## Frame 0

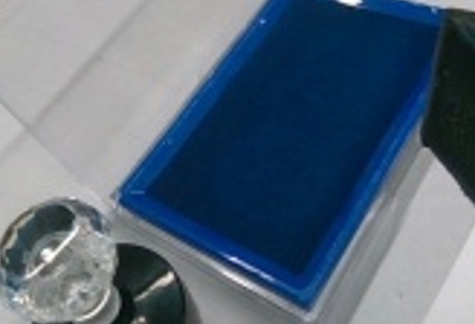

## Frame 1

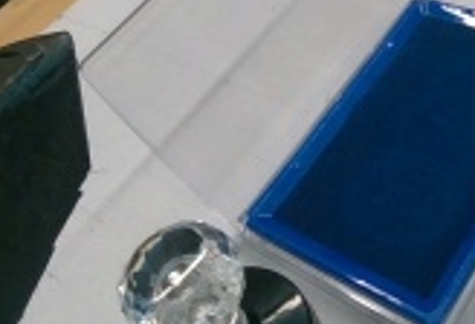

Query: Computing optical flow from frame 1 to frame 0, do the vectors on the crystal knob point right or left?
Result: left
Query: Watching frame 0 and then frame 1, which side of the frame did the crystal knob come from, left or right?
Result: left
